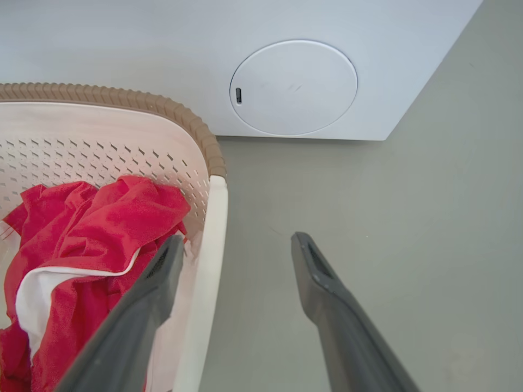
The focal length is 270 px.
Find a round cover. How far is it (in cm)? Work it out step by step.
Position in the image: (293, 87)
Edges: (230, 87), (357, 87)
Span in pixels = 357 - 230 = 127 px
Actual span: about 10.4 cm
Distance = focal length * actual span / span in pixels = 270 * 10.4 / 127 = 22.1 cm
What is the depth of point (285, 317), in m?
0.23
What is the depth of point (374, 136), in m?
0.27
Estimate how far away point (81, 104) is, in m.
0.17
